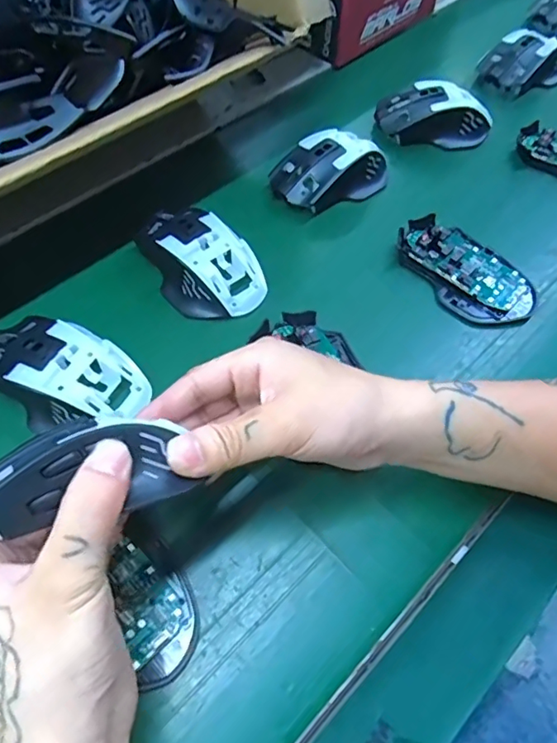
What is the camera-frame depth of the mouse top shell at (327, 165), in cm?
46.9
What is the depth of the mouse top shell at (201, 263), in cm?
40.7
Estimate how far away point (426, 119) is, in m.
0.496
